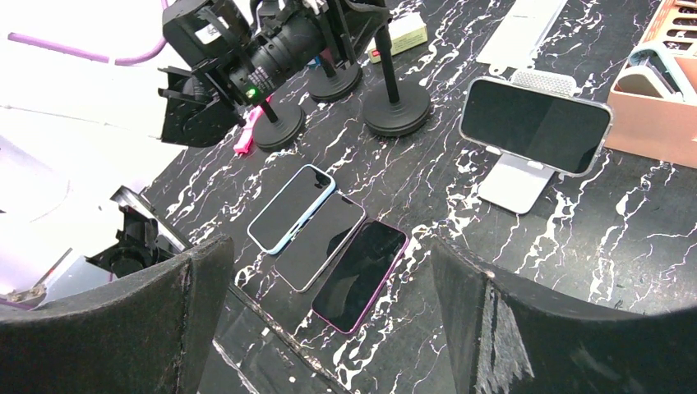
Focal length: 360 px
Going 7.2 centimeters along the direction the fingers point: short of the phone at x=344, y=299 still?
yes

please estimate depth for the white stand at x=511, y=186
44.3 centimeters

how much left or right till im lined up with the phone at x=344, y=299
right 0.4 centimeters

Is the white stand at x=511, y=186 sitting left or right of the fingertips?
right

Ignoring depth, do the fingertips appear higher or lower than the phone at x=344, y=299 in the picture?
higher

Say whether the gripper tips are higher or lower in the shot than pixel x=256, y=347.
higher

